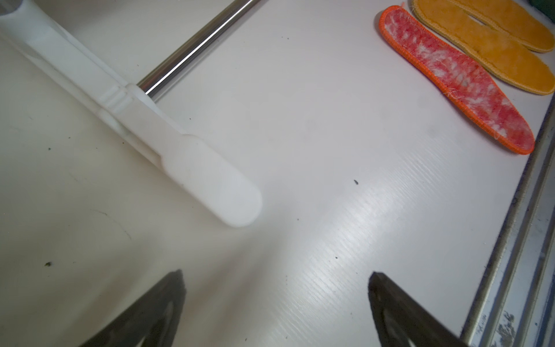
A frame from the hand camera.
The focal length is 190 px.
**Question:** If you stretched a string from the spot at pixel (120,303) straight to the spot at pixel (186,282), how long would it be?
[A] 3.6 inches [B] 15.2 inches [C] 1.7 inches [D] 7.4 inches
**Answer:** C

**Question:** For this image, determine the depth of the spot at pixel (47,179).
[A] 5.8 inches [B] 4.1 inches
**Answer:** A

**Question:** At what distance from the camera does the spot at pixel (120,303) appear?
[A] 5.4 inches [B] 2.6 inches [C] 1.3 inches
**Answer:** A

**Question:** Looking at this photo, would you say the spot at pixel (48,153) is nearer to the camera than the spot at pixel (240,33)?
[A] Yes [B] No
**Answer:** A

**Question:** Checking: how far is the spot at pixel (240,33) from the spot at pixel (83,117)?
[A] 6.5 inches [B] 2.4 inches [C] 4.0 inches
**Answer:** A

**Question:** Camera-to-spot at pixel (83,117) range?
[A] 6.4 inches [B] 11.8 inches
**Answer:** A

